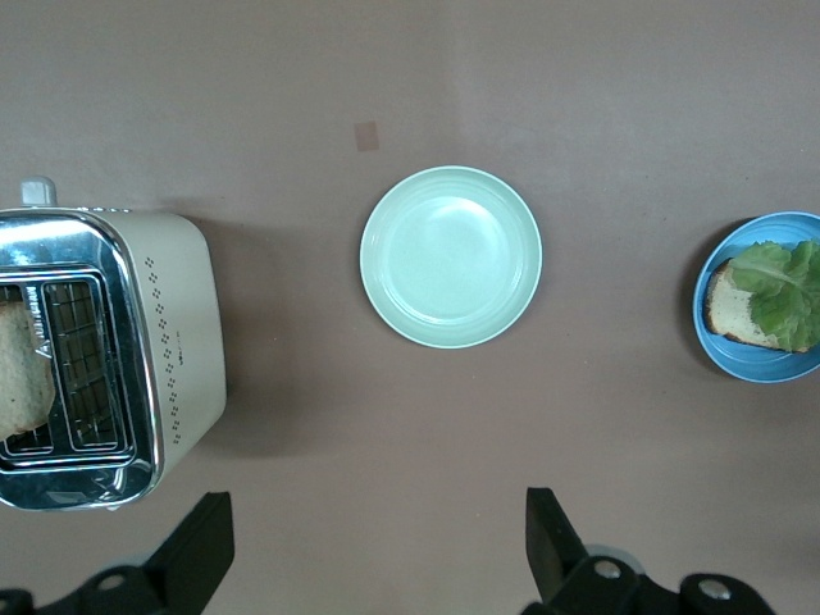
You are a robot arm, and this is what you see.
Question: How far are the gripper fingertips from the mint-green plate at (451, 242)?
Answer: Approx. 41.9 centimetres

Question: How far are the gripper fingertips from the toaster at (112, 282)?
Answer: Approx. 32.1 centimetres

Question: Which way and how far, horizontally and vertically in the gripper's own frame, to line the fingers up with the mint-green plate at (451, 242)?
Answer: 5.2 centimetres to the right and 10.6 centimetres up

